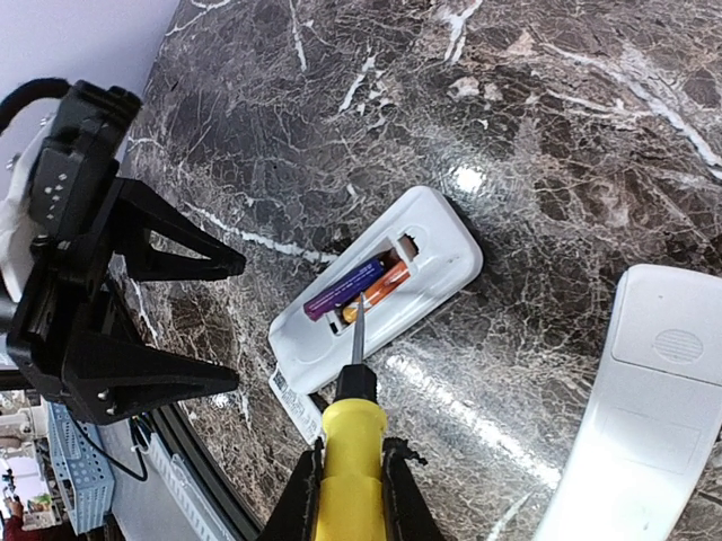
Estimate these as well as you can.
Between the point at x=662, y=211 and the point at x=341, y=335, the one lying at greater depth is the point at x=341, y=335.
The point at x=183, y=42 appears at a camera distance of 38.9 centimeters.
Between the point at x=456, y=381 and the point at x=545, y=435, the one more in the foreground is the point at x=545, y=435.
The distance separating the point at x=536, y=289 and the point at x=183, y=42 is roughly 47.2 centimeters.
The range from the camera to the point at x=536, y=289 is 14.7 centimeters.
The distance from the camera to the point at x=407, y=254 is 16.4 centimeters.
